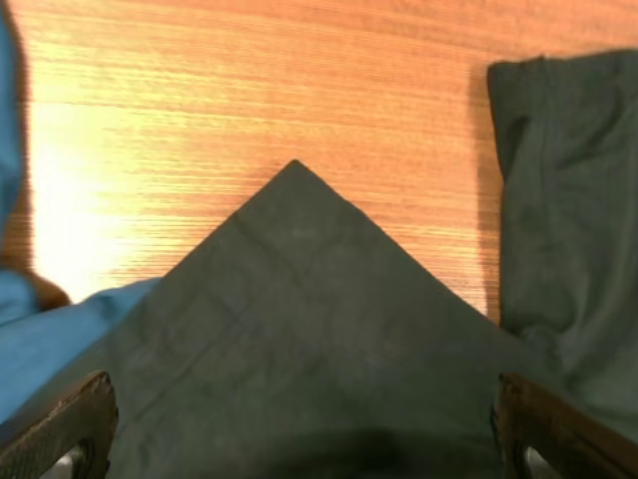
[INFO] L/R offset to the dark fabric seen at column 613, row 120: right 23 cm
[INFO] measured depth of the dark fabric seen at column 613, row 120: 32 cm
